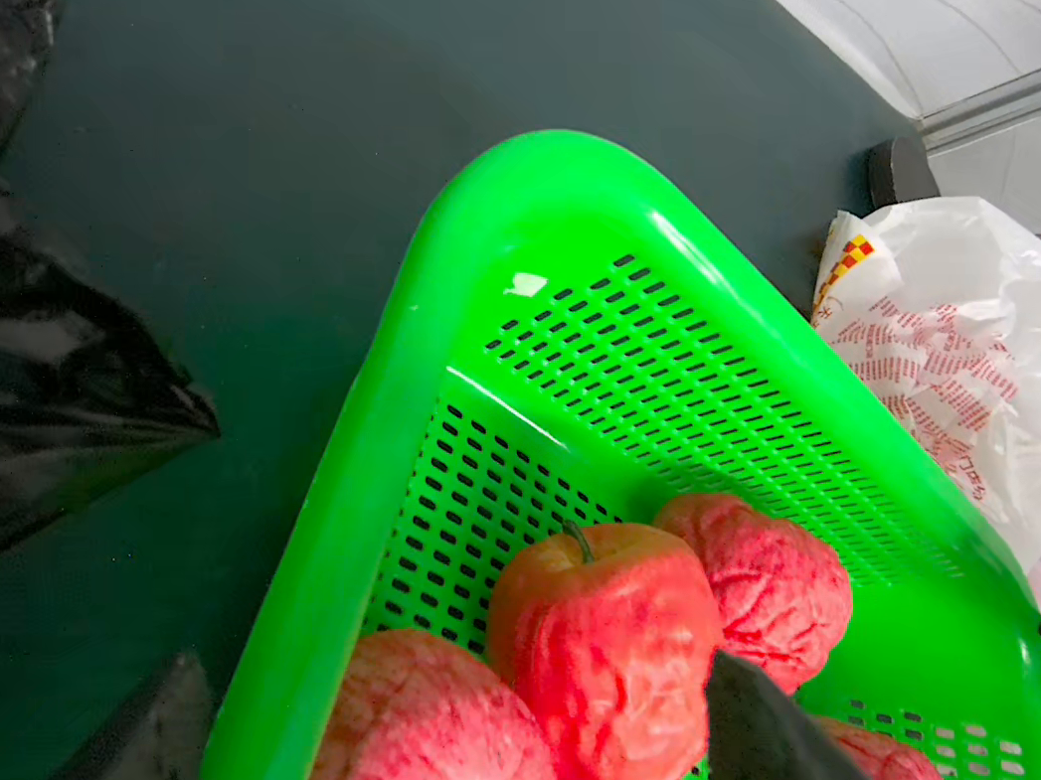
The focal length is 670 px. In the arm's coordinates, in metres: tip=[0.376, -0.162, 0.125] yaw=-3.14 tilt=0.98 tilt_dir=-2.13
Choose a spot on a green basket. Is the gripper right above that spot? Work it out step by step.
Green basket: pixel (594, 372)
Spot straight below the gripper: (204, 635)
Error right in the picture ~ 0.103 m
Error up in the picture ~ 0.074 m
Picture right, in the arm's axes = (cos(yaw), sin(yaw)) = (cos(-3.14), sin(-3.14)) = (-1.000, -0.002)
Picture up, in the arm's axes = (-sin(yaw), cos(yaw)) = (0.002, -1.000)
Move = error right * picture right + error up * picture up = 0.103 * (-1.000, -0.002) + 0.074 * (0.002, -1.000) = (-0.103, -0.074) m
Target = tip + move = (0.376, -0.162) + (-0.103, -0.074) = (0.273, -0.236) m
Length of the move = sqrt((-0.103)**2 + (-0.074)**2) = 0.127 m
Lined up (within 0.02 m)? 0.127 >= 0.02, so no
